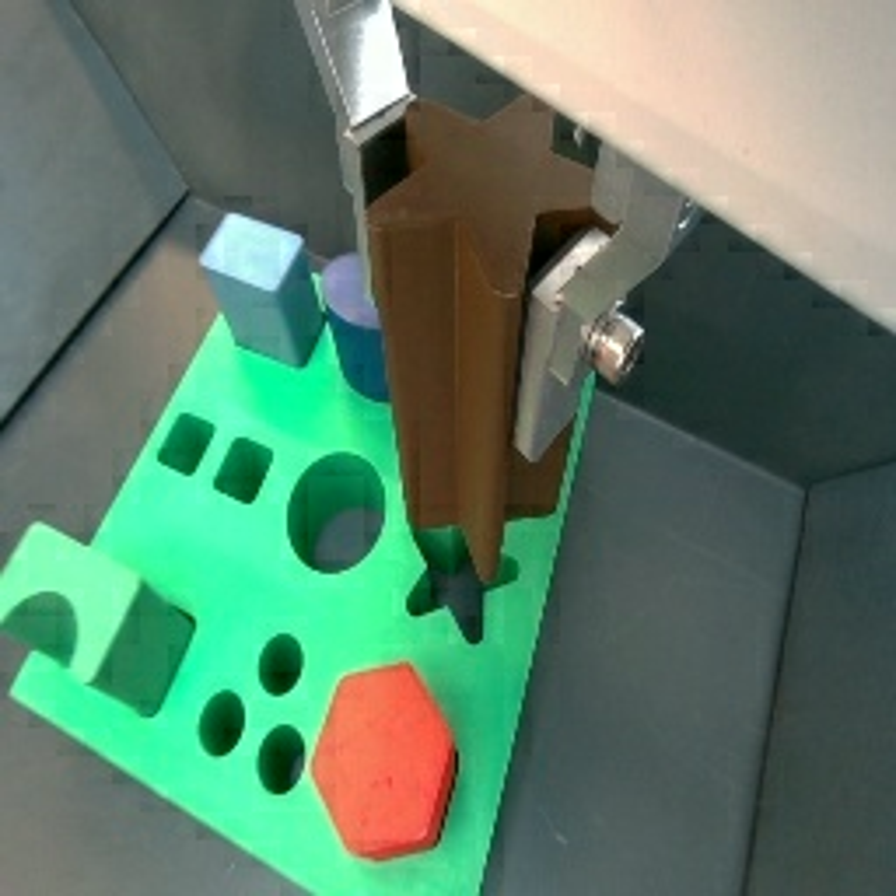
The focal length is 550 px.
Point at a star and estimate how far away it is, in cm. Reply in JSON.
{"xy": [481, 208], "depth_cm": 12.0}
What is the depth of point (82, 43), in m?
0.427
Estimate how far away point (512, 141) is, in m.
0.132
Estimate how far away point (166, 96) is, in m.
0.418
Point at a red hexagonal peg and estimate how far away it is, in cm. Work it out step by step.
Pixel: (383, 764)
Edge pixels: (317, 779), (453, 745)
Apparent span = √((453 - 317)² + (779 - 745)²) = 140 px
Actual span ≈ 4.8 cm
Distance from the camera = focal length · actual span / apparent span = 550 · 4.8 / 140 = 18.9 cm
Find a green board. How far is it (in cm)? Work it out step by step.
Pixel: (215, 516)
Edge pixels: (118, 501), (517, 718)
Apparent span = √((517 - 118)² + (718 - 501)²) = 454 px
Actual span ≈ 22.8 cm
Distance from the camera = focal length · actual span / apparent span = 550 · 22.8 / 454 = 27.6 cm
